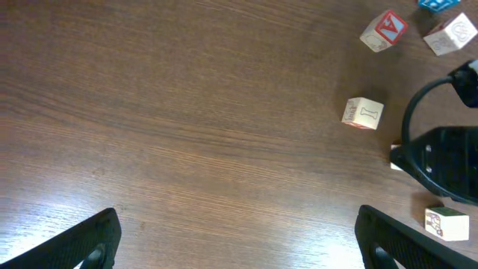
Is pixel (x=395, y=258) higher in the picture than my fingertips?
No.

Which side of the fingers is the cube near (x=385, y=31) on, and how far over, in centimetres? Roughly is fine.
Right: 17cm.

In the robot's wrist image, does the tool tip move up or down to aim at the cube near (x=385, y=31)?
Up.

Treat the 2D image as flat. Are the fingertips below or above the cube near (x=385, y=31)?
Below.

